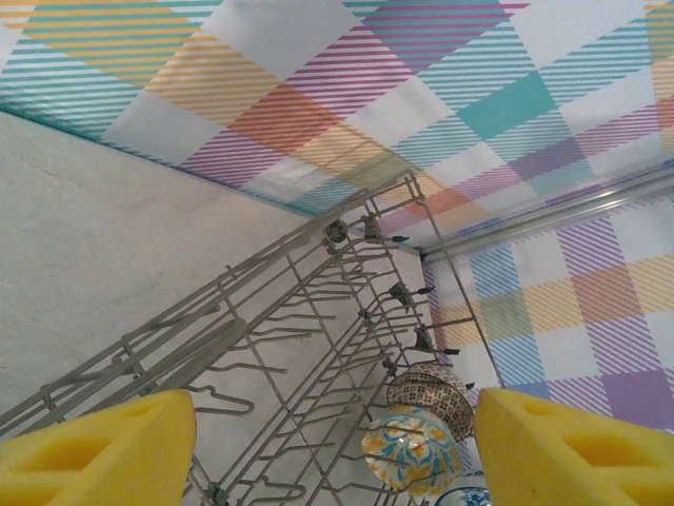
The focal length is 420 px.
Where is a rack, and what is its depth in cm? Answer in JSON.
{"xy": [323, 295], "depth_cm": 58.7}
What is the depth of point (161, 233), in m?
0.42
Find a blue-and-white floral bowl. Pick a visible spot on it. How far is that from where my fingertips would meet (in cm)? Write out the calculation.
Where the fingertips would meet: at (334, 410), depth ≈ 9.3 cm
Blue-and-white floral bowl: at (411, 450), depth ≈ 46.2 cm
Forward = object depth − fingertip depth = 46.2 − 9.3 = 36.9 cm
Right of the fingertips ≈ 8.9 cm
Down from the fingertips ≈ 18.5 cm
Straight-line distance = √(forward² + right² + down²) = √(36.9² + 8.9² + 18.5²) = 42.2 cm
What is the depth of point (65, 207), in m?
0.35
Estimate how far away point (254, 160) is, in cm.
48.9
